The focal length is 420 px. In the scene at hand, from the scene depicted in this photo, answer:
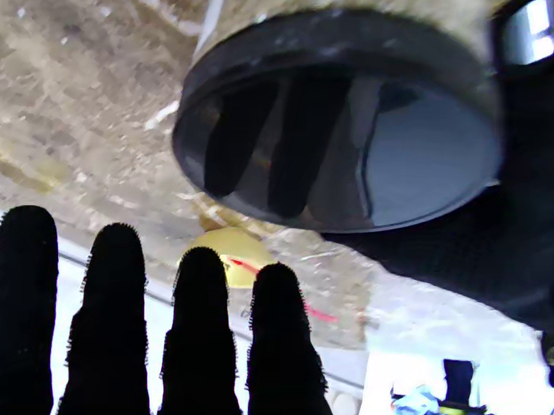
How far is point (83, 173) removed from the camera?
348 millimetres

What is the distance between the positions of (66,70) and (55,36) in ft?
0.087

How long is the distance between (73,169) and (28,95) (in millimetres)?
100

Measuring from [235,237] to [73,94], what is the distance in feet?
0.657

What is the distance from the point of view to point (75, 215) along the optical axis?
444 mm

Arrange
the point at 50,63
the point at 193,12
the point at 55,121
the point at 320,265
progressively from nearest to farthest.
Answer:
1. the point at 193,12
2. the point at 50,63
3. the point at 55,121
4. the point at 320,265

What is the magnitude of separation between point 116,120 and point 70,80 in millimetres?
39

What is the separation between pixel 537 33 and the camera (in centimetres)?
12.0

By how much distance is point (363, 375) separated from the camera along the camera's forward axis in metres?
1.002

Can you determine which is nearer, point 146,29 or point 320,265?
point 146,29

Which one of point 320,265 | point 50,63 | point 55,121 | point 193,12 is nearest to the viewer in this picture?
point 193,12

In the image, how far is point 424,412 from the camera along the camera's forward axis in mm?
1619

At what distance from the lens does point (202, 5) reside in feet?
0.611

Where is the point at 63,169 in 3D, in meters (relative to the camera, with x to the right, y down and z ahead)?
(-0.185, -0.034, 0.343)

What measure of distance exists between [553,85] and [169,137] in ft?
0.694

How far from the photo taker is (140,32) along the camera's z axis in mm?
201

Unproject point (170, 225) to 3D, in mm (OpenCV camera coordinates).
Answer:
(-111, 19, 428)

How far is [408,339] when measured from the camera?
27.56 inches

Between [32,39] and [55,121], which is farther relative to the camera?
[55,121]

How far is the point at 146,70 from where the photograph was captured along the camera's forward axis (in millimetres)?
224

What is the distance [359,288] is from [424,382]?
133.4cm

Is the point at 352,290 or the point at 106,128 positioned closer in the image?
the point at 106,128

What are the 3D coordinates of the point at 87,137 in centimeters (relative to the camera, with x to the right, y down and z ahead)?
(-13.8, -5.2, 29.2)
